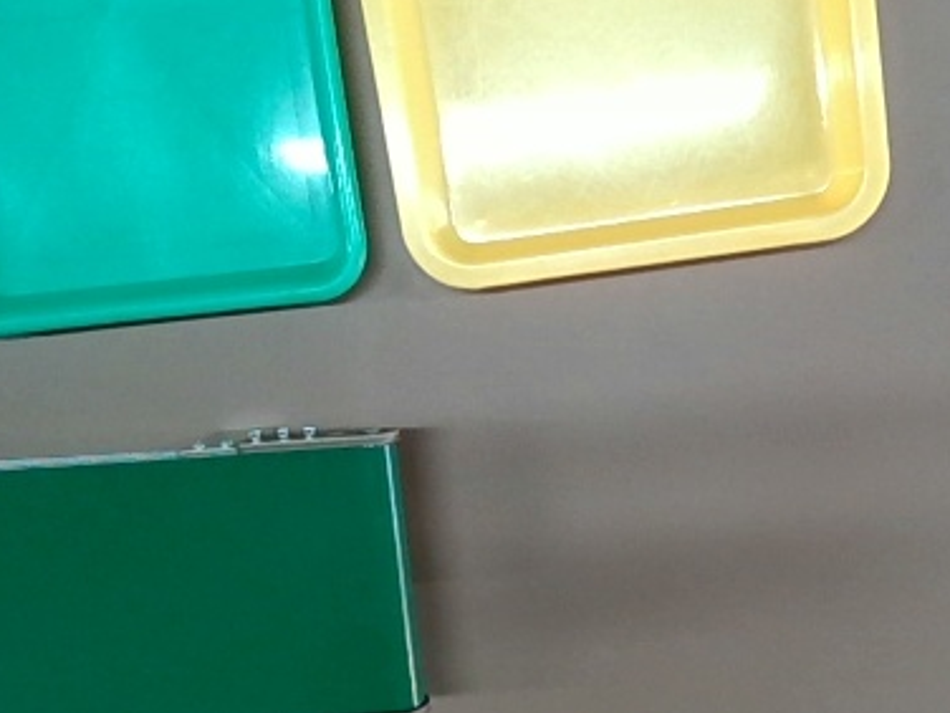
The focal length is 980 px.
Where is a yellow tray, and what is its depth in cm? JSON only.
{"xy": [602, 34], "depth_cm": 53.4}
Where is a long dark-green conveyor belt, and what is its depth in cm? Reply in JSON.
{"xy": [99, 590], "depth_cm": 52.3}
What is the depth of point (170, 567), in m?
0.521
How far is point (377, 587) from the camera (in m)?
0.526
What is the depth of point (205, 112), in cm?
54.4
